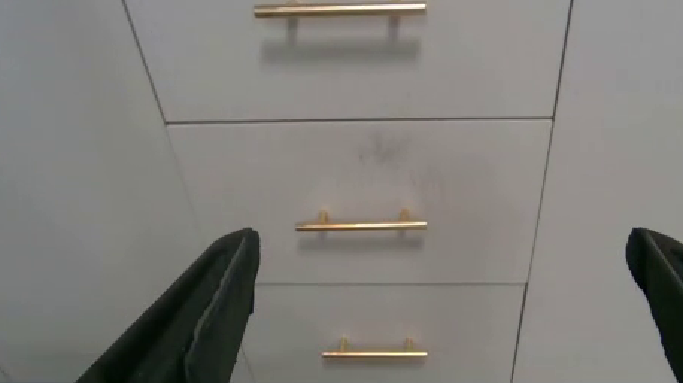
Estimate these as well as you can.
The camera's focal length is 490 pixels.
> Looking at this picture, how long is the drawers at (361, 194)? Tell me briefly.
Estimated 16.0 in.
